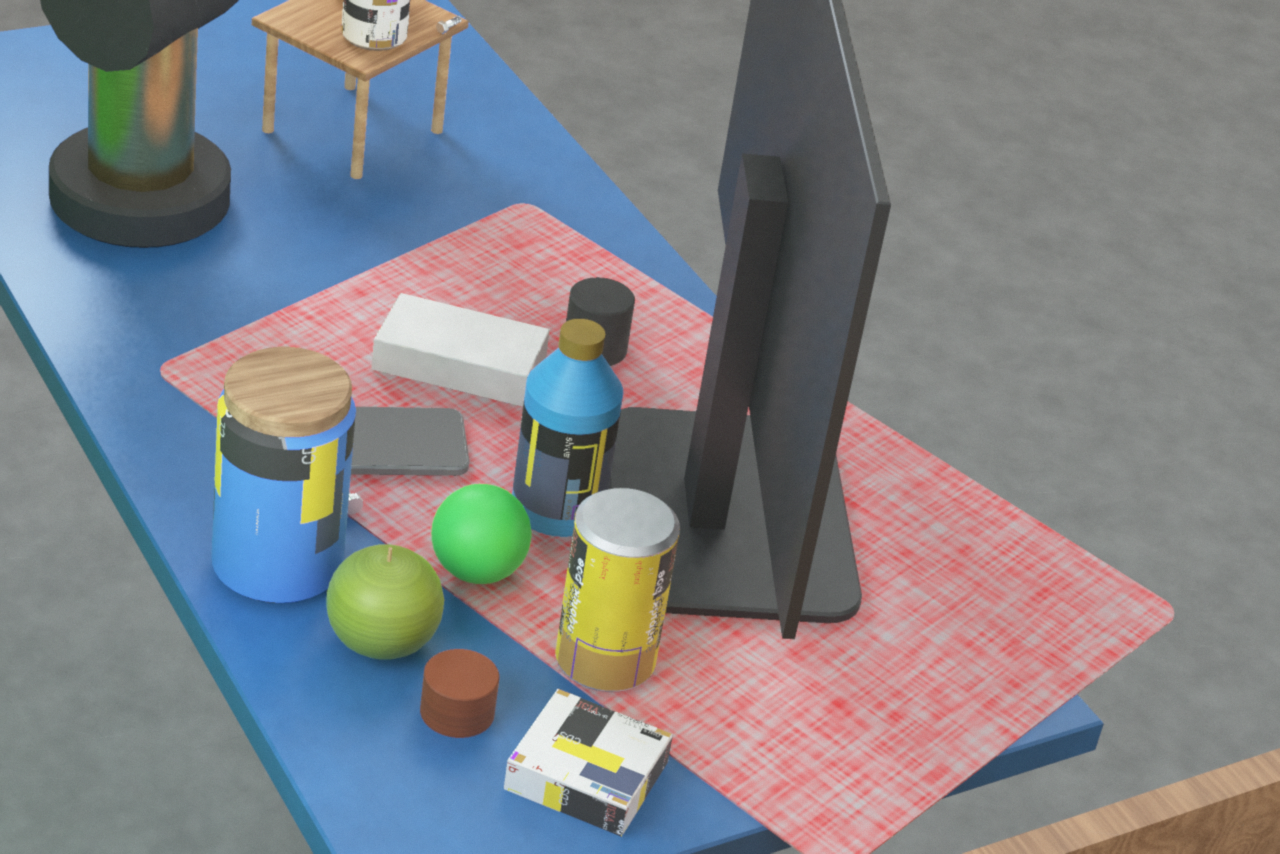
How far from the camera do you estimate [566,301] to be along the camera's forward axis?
2034 mm

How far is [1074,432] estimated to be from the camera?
3294mm

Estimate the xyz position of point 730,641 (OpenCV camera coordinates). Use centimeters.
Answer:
(6.0, 14.3, 174.1)

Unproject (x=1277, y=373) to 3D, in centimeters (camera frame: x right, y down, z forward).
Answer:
(84.3, -7.1, 346.1)

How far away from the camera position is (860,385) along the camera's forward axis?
3.31 metres

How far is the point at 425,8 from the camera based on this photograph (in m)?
2.16

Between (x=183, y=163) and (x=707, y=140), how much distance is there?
1792 millimetres

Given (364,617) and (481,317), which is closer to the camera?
(364,617)

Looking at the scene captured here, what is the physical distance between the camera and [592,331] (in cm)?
174.3

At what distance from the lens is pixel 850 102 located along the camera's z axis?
1485mm

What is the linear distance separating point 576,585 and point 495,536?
0.09 meters

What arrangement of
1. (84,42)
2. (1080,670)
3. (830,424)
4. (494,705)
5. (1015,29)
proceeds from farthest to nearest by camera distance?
(1015,29) > (84,42) > (1080,670) > (494,705) > (830,424)

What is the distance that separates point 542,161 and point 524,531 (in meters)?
0.55

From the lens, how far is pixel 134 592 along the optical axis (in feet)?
9.28

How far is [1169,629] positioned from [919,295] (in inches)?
26.78

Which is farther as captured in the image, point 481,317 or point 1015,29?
point 1015,29

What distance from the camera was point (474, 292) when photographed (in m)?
2.03
